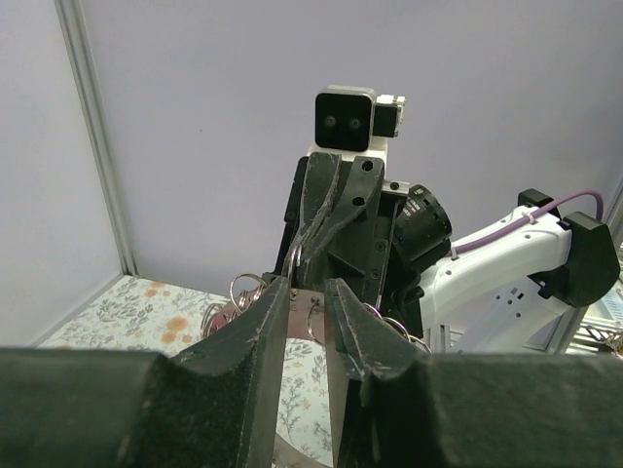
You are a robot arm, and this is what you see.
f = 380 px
Is pixel [499, 166] more distant from the camera than 100 centimetres? Nope
Find the distance between pixel [544, 94] and the camera. [cm] 58.6
Pixel [18, 156] is how far from the camera? [cm] 68.4
Has pixel [155, 111] got more than 150 centimetres of space between it and the camera? Nope
